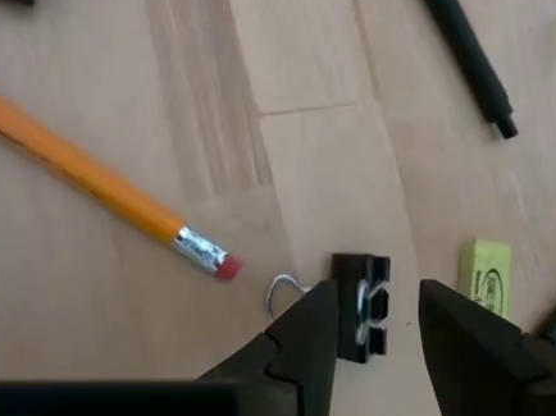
What's the move from fingertips to the orange pencil located at (x=80, y=173), per gripper axis?
[A] left by 7.4 cm, down by 3.2 cm and forward by 0.5 cm
[B] right by 7.4 cm, down by 3.2 cm and forward by 0.5 cm
[C] left by 7.4 cm, up by 3.2 cm and forward by 0.5 cm
[D] right by 7.4 cm, up by 3.2 cm and forward by 0.5 cm
=> [C] left by 7.4 cm, up by 3.2 cm and forward by 0.5 cm
In the gripper frame, what's the up/down move from the current aim to the binder clip located at (x=361, y=301), in centimeters?
=> down by 1.3 cm
